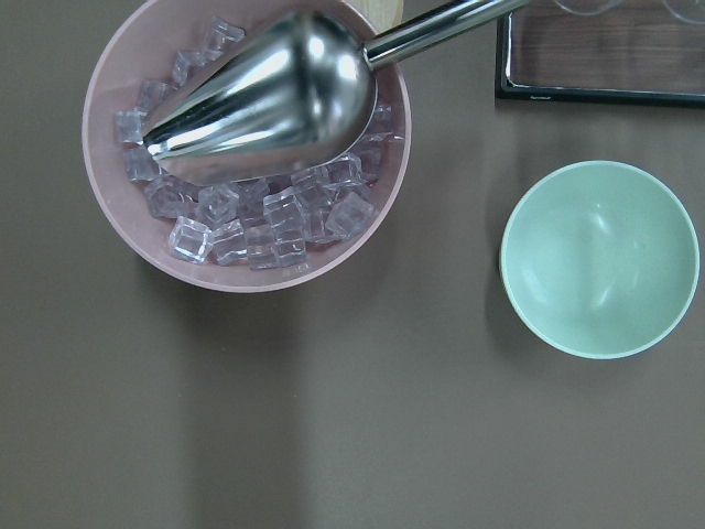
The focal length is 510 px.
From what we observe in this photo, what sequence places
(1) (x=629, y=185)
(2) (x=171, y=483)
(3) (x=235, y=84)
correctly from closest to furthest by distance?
(3) (x=235, y=84), (1) (x=629, y=185), (2) (x=171, y=483)

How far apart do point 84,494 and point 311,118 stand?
13.28 inches

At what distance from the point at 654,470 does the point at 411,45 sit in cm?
37.0

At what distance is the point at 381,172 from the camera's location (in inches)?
14.05

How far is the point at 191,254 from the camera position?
0.343 m

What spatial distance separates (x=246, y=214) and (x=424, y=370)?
0.184 meters

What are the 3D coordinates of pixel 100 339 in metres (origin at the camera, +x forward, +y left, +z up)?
(0.401, 0.199, -0.061)

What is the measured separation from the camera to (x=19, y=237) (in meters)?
0.403

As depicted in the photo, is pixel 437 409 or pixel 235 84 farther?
pixel 437 409

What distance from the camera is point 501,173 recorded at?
41.0 cm

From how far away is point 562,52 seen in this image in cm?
40.9

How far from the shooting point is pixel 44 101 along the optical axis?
40.7cm

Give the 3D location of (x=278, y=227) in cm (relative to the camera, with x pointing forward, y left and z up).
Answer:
(35.2, 5.2, 2.4)

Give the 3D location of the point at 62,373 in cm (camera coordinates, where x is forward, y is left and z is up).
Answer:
(39.9, 22.9, -8.7)

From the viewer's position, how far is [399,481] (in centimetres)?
39.9

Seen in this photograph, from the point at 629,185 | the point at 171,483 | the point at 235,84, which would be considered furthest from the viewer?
the point at 171,483

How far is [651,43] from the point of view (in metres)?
0.410

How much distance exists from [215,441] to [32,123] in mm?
292

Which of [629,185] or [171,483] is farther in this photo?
[171,483]

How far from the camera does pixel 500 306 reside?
0.406 metres

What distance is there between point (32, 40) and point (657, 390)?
574mm

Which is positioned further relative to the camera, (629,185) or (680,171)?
(680,171)

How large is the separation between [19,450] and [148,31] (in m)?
0.330
